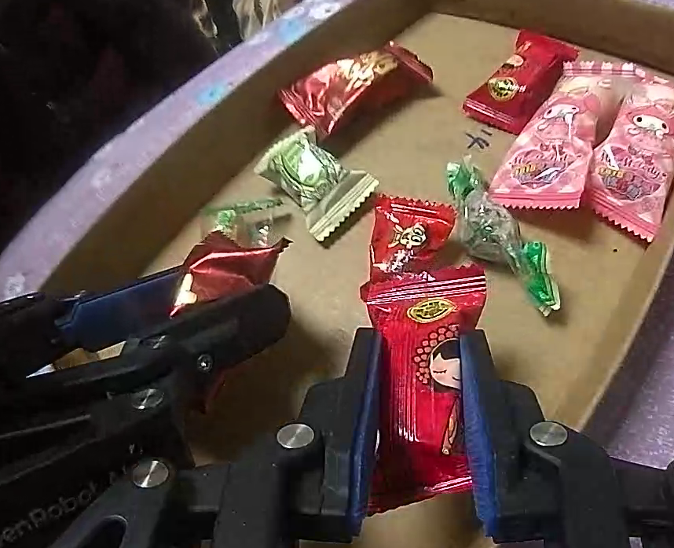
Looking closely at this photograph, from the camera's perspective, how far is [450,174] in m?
0.181

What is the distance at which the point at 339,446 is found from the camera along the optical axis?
80 mm

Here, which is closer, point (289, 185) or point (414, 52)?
point (289, 185)

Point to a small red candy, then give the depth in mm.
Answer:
(408, 239), 167 mm

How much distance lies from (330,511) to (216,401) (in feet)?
0.383

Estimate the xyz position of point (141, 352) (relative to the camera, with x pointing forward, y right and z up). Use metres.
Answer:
(0.105, -0.046, -0.019)

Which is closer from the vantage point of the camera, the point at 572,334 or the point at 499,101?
the point at 572,334

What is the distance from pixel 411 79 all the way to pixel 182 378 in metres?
0.185

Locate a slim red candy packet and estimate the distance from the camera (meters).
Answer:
[423, 384], 0.110 meters

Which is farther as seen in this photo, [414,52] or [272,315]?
[414,52]

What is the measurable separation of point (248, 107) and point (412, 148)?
89 millimetres

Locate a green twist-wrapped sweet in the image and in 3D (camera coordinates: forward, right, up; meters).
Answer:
(494, 231), at (0.156, 0.053, 0.014)

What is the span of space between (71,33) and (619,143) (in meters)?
0.425

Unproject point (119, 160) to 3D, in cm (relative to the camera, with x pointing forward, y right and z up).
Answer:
(28.6, -14.3, 6.8)

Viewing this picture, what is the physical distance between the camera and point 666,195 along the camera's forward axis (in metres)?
0.147

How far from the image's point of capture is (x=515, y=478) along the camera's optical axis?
71 mm

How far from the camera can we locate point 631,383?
13.2cm

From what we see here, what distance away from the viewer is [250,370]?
179 millimetres

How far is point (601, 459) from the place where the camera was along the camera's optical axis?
0.219ft

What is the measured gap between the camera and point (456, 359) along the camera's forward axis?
0.111 m
